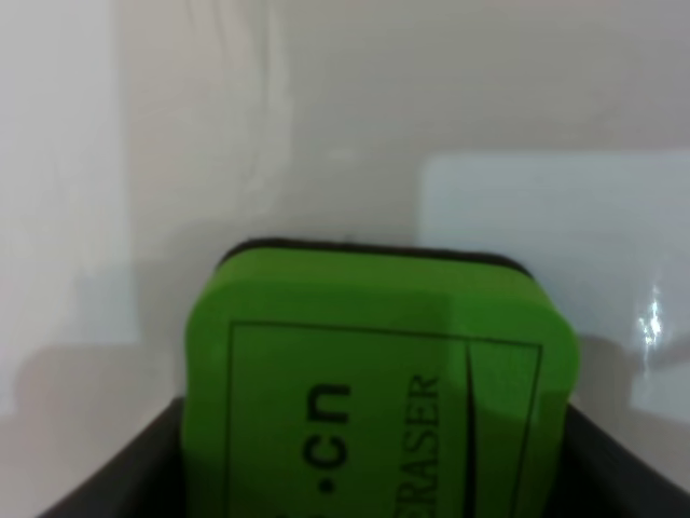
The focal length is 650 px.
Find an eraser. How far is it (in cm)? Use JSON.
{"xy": [377, 366], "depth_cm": 9.4}
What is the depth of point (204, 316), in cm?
9.2
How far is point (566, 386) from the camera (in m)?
0.10
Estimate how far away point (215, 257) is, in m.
0.12
